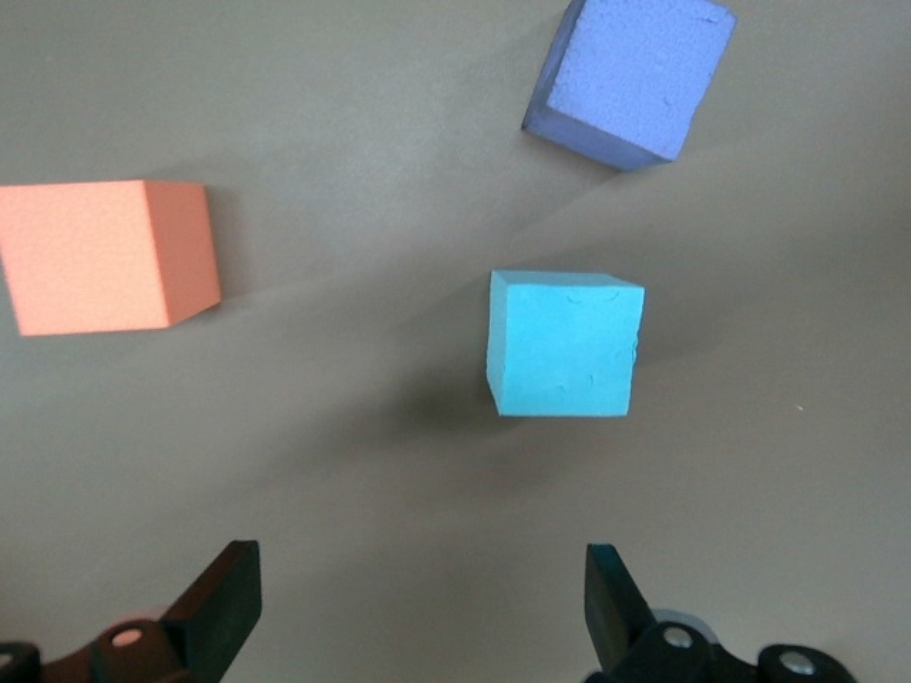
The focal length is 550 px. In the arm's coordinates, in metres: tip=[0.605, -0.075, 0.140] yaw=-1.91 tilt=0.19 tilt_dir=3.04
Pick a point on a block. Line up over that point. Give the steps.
Block: at (103, 256)
Where the gripper would land: (429, 391)
Error right in the picture ≈ -0.126 m
Error up in the picture ≈ 0.083 m
Picture right, in the arm's axes = (cos(yaw), sin(yaw)) = (cos(-1.91), sin(-1.91)) = (-0.333, -0.943)
Picture up, in the arm's axes = (-sin(yaw), cos(yaw)) = (0.943, -0.333)
Move = error right · picture right + error up · picture up = -0.126 · (-0.333, -0.943) + 0.083 · (0.943, -0.333) = (0.120, 0.091) m
Goal = tip + move = (0.605, -0.075) + (0.120, 0.091) = (0.725, 0.016) m
Length of the move = √(0.120² + 0.091²) = 0.151 m
Lined up to begin with (within 0.02 m)? 0.151 ≥ 0.02, so no
